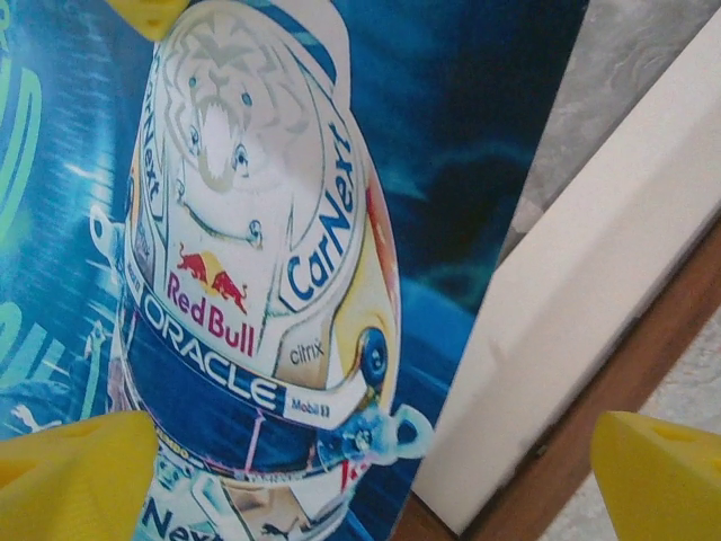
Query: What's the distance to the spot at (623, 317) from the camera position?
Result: About 16.8 centimeters
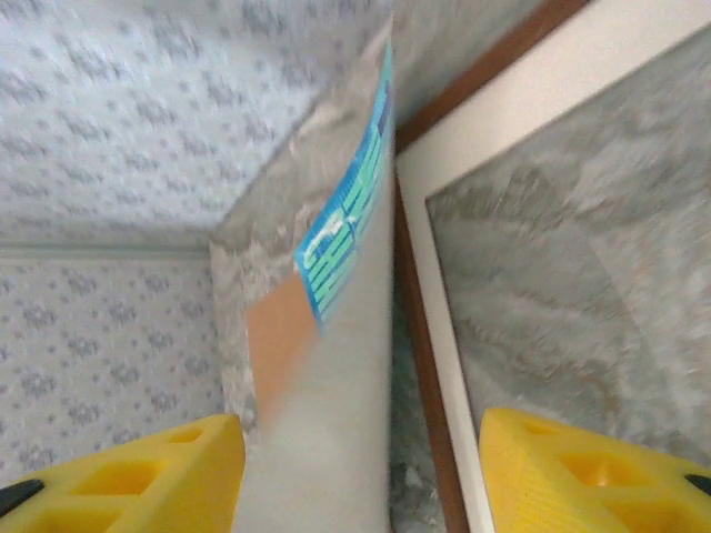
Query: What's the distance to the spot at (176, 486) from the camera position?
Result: About 6.3 centimeters
